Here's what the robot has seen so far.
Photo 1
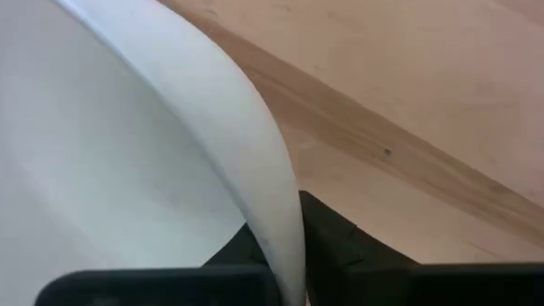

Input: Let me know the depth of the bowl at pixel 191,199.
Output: 12.2 centimeters
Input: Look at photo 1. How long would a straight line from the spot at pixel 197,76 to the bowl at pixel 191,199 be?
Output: 6.7 centimeters
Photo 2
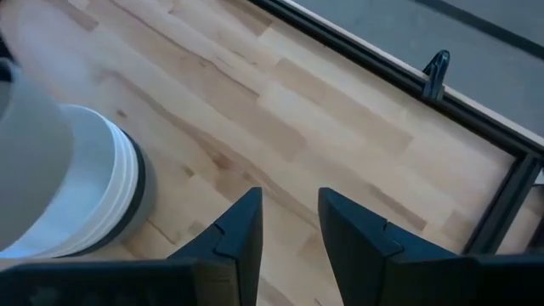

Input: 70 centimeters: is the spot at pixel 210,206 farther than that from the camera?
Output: no
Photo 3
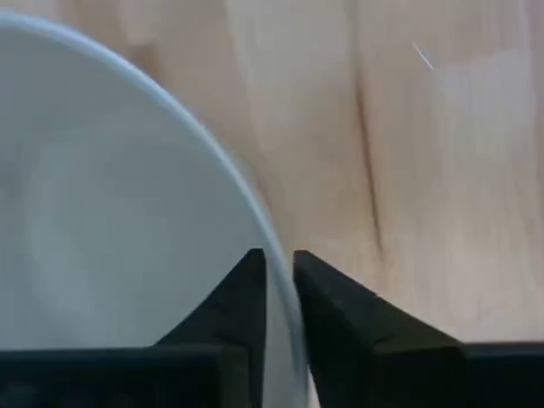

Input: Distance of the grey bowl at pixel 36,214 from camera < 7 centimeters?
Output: no
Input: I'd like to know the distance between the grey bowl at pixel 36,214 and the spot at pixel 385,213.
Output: 13.8 centimeters
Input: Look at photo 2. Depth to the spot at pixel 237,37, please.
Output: 44.9 centimeters
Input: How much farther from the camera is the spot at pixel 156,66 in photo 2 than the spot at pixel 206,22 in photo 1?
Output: 33.7 centimeters
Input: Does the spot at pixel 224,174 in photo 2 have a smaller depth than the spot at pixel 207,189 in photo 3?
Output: no
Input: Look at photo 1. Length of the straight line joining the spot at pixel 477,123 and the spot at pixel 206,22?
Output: 10.1 centimeters
